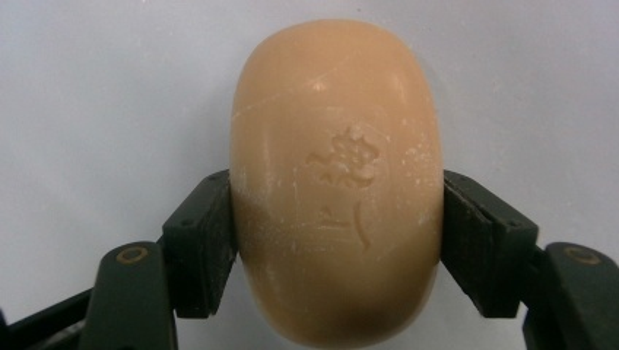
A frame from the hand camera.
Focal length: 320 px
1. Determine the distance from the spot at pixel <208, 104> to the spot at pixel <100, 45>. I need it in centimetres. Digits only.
4.7
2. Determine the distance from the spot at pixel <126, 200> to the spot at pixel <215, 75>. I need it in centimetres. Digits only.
6.0
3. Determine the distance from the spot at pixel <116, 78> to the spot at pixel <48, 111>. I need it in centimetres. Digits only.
3.0
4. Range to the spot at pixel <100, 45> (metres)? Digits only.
0.120
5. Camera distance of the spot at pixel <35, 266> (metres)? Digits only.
0.126
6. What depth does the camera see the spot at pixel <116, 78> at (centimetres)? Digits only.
12.1
